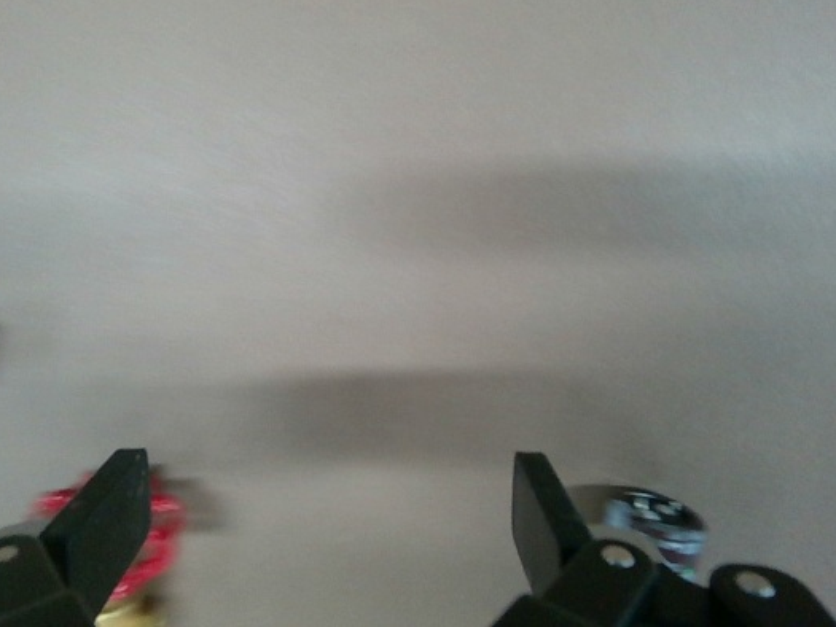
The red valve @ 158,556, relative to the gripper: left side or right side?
left
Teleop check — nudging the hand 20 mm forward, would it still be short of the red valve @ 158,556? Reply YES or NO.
YES
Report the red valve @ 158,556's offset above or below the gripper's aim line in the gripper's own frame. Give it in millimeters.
down 45
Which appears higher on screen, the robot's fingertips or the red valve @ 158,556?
the robot's fingertips
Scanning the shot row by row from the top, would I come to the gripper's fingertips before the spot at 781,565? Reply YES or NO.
YES
